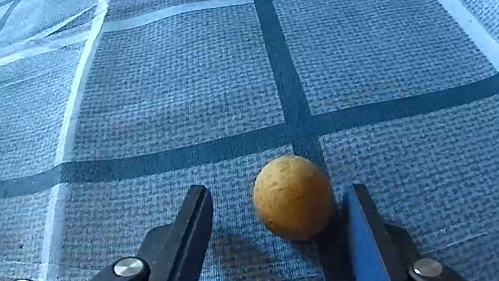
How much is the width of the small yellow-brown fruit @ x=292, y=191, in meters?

around 0.026 m

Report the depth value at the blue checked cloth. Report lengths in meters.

around 0.208 m

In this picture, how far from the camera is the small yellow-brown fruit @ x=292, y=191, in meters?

around 0.107 m

